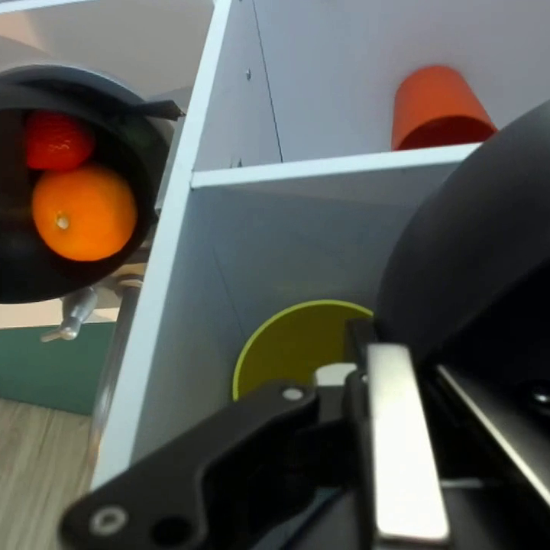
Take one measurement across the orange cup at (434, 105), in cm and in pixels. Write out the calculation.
True size ≈ 6.0 cm
Endpoints: (393, 110), (479, 101)
Size in the image = sqrt((479 - 393)^2 + (110 - 101)^2) = 86 px
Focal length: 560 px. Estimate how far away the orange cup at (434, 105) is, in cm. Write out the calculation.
Distance = focal length * true size / size in the image = 560 * 6.0 / 86 = 39.1 cm
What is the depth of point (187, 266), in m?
0.200
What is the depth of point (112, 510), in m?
0.080
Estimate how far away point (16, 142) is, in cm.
38.4
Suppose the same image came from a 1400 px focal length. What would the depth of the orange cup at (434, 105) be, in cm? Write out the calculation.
Distance = focal length * true size / size in the image = 1400 * 6.0 / 86 = 97.7 cm
